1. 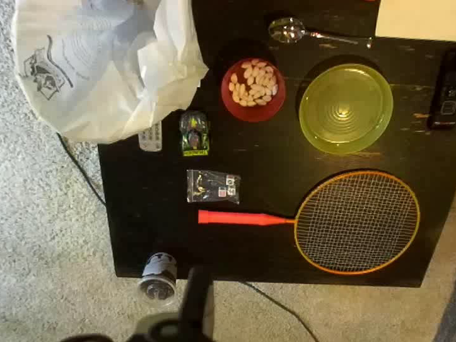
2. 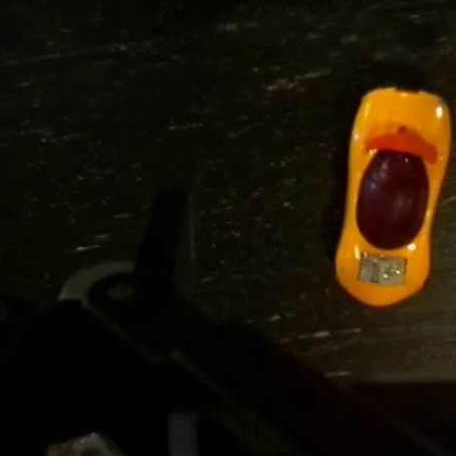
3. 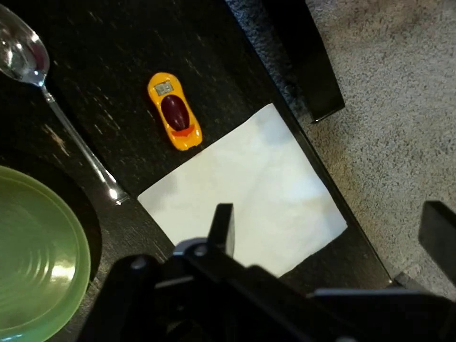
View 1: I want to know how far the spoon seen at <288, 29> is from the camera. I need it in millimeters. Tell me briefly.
Roughly 840mm.
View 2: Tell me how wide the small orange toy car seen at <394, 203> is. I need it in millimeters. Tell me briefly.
About 28mm.
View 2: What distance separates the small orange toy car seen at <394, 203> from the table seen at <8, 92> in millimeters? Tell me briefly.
133mm or so.
